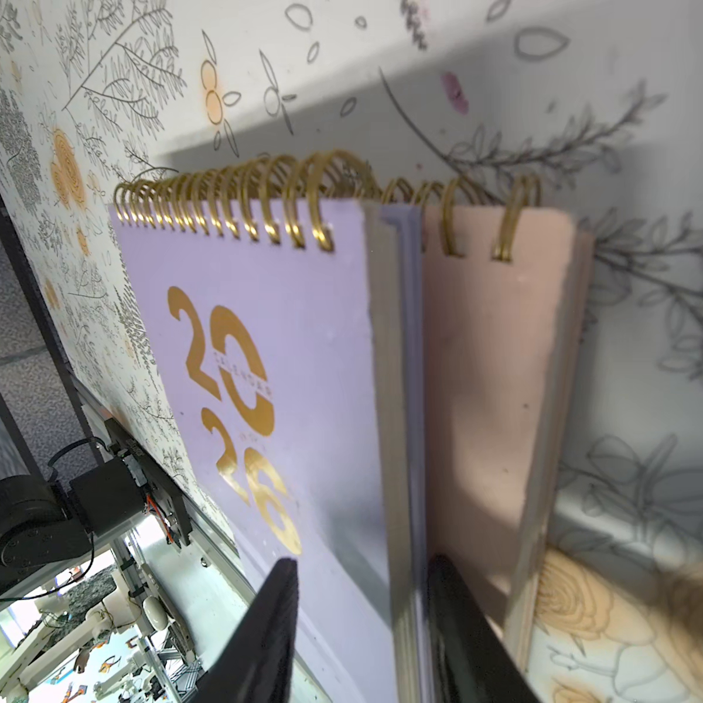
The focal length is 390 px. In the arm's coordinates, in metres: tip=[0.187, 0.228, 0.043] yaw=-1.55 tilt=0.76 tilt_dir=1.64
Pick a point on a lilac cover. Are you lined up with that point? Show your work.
Lilac cover: pixel (276, 365)
Going straight down, the gripper lands at: (360, 578)
Error right in the picture ≈ -0.028 m
Error up in the picture ≈ 0.045 m
Picture right, in the arm's axes = (cos(yaw), sin(yaw)) = (cos(-1.55), sin(-1.55)) = (0.021, -1.000)
Picture up, in the arm's axes = (-sin(yaw), cos(yaw)) = (1.000, 0.021)
Move = error right · picture right + error up · picture up = -0.028 · (0.021, -1.000) + 0.045 · (1.000, 0.021) = (0.044, 0.029) m
New position = tip + move = (0.187, 0.228) + (0.044, 0.029) = (0.231, 0.257) m
Distance to move = √(0.044² + 0.029²) = 0.053 m
Lined up (within 0.02 m)? 0.053 ≥ 0.02, so no
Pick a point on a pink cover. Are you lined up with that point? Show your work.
Pink cover: pixel (490, 395)
Going straight down, the gripper lands at: (360, 578)
Error right in the picture ≈ 0.016 m
Error up in the picture ≈ 0.050 m
Picture right, in the arm's axes = (cos(yaw), sin(yaw)) = (cos(-1.55), sin(-1.55)) = (0.021, -1.000)
Picture up, in the arm's axes = (-sin(yaw), cos(yaw)) = (1.000, 0.021)
Move = error right · picture right + error up · picture up = 0.016 · (0.021, -1.000) + 0.050 · (1.000, 0.021) = (0.050, -0.015) m
New position = tip + move = (0.187, 0.228) + (0.050, -0.015) = (0.237, 0.213) m
Distance to move = √(0.050² + (-0.015)²) = 0.052 m
Lined up (within 0.02 m)? 0.052 ≥ 0.02, so no
